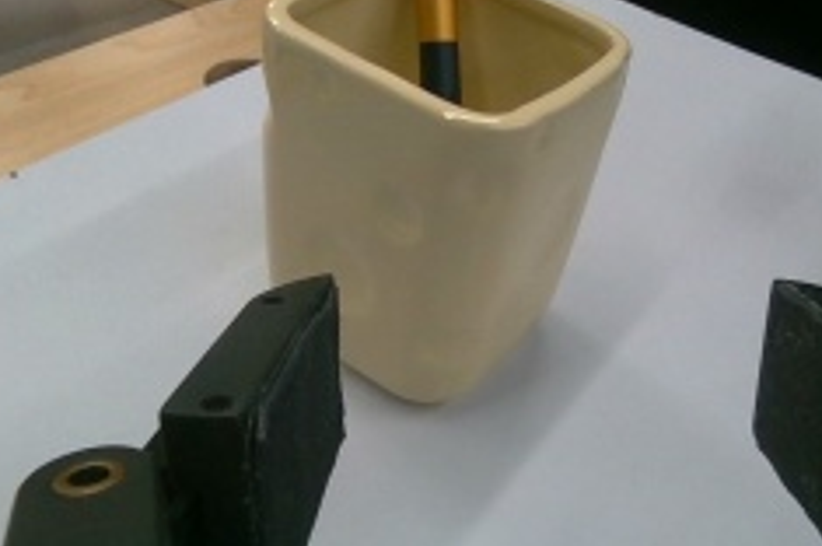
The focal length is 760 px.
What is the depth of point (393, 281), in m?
0.21
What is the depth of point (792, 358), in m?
0.10
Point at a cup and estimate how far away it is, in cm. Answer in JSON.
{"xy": [428, 190], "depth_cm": 18.5}
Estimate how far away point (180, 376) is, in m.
0.24
